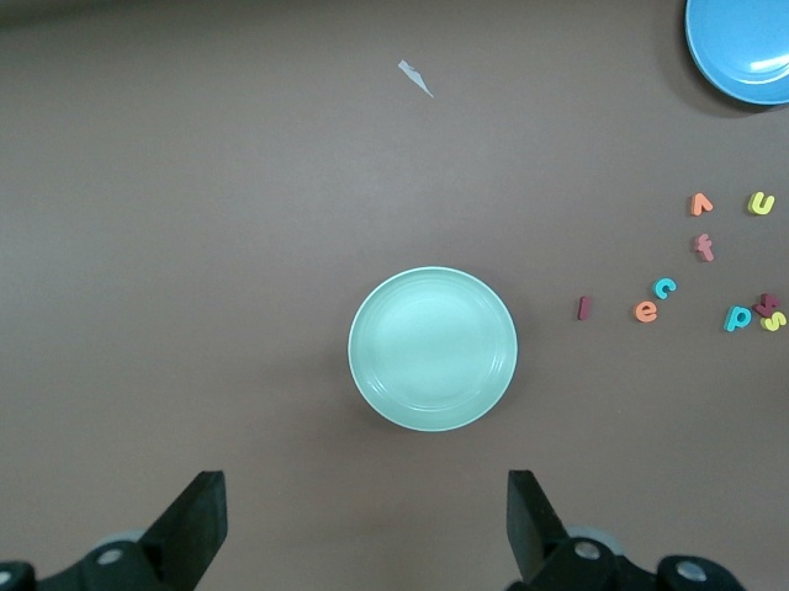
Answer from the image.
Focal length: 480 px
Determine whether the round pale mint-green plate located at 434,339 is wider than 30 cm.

no

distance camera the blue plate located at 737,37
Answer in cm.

53.6

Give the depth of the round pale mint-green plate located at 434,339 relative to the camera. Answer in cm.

57.6

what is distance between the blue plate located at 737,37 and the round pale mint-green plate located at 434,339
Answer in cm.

48.6

